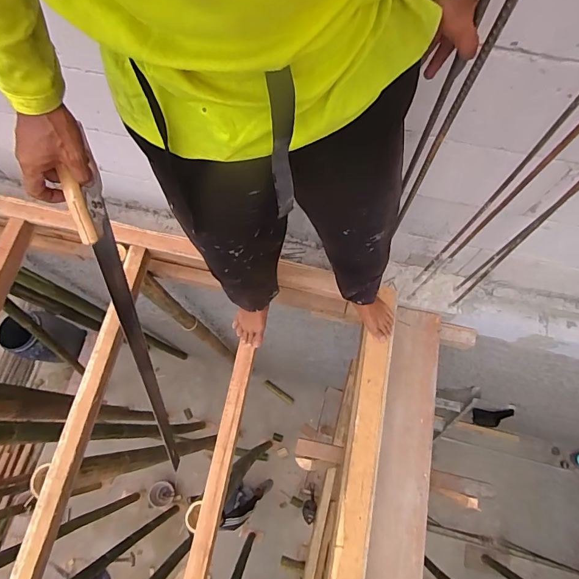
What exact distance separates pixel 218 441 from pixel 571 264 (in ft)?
3.782

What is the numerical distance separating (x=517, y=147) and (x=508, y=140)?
0.031m

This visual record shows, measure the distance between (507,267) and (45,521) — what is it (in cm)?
150.4

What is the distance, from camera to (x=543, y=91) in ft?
2.149

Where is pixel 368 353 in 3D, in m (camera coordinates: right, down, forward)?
(0.233, 0.190, 1.128)

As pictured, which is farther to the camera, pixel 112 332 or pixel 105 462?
pixel 105 462

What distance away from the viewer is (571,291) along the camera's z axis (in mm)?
1277

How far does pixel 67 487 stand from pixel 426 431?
106.6cm

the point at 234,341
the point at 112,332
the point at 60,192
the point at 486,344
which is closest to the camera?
the point at 60,192

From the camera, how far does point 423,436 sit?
123.8 cm

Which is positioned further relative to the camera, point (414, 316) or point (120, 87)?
point (414, 316)

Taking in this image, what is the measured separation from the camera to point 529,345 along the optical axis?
143.1 cm

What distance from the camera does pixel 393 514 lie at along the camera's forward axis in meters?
1.174

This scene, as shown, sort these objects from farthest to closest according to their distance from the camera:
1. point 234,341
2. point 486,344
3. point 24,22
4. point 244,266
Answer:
1. point 234,341
2. point 486,344
3. point 244,266
4. point 24,22

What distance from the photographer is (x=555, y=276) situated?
1217mm

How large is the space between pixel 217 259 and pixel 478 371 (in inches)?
74.08

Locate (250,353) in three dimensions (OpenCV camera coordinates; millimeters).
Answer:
(-114, 186, 1121)

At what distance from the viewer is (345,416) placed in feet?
8.110

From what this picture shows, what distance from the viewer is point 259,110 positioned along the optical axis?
380mm

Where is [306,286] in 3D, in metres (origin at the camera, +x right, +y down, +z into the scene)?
(0.053, -0.008, 1.200)

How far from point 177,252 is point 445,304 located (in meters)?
0.932

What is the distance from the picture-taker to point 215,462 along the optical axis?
1.034m
